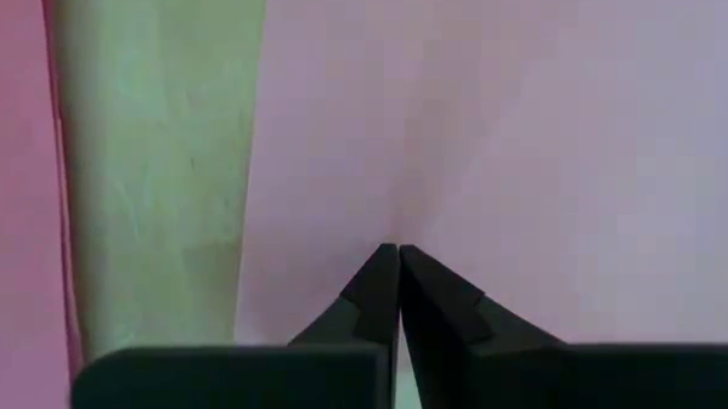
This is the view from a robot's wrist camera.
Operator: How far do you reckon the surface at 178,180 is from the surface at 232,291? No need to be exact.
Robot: 3 cm
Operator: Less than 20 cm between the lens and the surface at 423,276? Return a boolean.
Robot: true
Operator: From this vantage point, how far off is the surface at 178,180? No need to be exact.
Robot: 10 cm
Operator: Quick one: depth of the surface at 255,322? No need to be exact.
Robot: 11 cm
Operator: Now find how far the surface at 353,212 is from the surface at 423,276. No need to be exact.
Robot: 4 cm
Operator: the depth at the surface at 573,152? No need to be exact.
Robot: 13 cm
